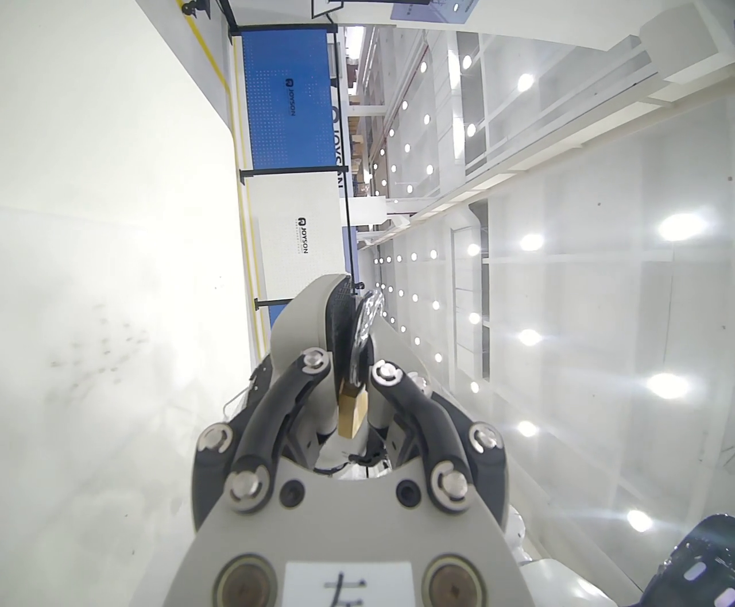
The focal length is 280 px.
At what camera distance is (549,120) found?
340.3 cm

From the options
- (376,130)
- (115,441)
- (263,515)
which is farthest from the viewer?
(376,130)

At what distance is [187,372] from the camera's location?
370mm

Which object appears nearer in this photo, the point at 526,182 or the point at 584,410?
the point at 584,410

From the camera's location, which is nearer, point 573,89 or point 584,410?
point 573,89

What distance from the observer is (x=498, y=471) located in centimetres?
6.8

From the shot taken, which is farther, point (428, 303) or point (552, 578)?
point (428, 303)

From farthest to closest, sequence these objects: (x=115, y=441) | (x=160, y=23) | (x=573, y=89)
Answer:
(x=573, y=89)
(x=160, y=23)
(x=115, y=441)

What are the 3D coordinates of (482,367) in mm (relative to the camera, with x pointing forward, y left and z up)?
(5434, -2488, -1254)

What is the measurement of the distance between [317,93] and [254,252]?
1.824m

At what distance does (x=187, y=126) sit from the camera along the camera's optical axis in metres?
0.385

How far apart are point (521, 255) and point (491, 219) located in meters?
0.892

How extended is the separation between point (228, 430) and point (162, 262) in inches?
12.72

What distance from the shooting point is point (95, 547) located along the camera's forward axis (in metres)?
0.194

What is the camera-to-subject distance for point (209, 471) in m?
0.064

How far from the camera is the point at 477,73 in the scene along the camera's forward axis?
432.5 centimetres

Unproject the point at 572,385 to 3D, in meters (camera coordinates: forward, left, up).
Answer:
(3.782, -3.071, -1.167)

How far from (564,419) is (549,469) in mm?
976

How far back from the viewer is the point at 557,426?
158.65 inches

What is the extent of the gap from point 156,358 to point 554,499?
19.702 ft

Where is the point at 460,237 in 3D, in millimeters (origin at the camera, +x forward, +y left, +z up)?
(5603, -2110, 1372)

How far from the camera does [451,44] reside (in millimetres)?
4485

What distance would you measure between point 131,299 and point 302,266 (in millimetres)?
2892
